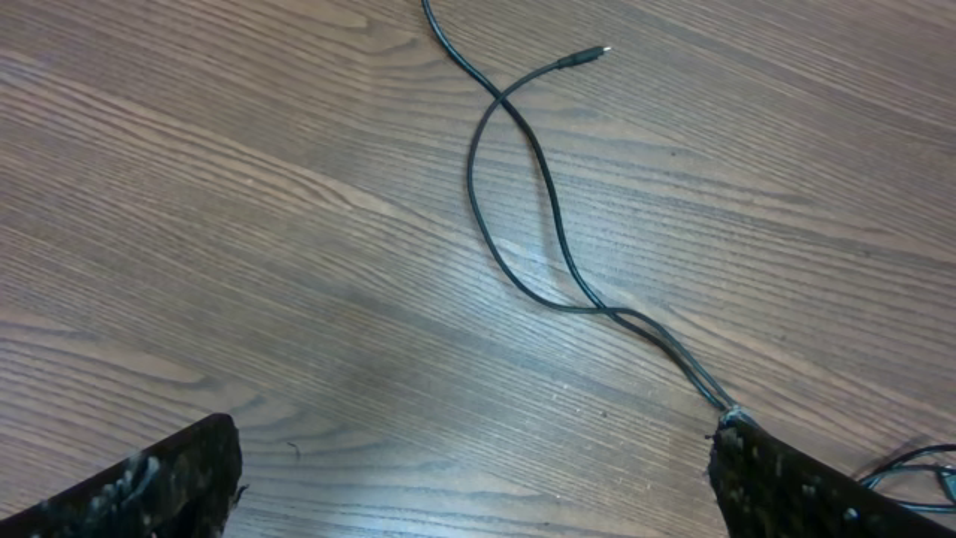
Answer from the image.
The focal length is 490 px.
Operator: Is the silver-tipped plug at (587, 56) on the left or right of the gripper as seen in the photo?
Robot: right
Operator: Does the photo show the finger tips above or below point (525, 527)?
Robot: above
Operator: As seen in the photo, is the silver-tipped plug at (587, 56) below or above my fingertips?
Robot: above
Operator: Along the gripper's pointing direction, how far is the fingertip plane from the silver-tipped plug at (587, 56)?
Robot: 33.4 centimetres
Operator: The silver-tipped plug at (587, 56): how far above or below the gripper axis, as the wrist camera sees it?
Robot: 5.6 centimetres up
